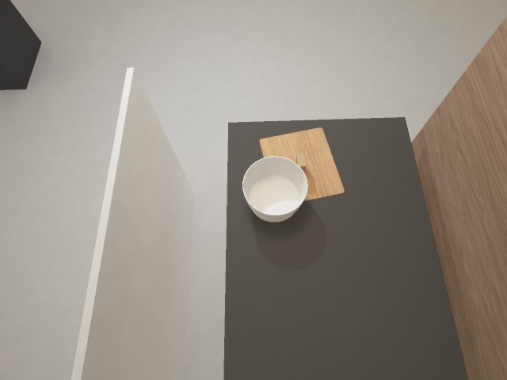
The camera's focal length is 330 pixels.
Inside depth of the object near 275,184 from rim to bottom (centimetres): 10.4
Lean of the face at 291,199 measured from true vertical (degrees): 90
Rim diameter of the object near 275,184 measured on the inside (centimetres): 19.5
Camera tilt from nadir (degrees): 24
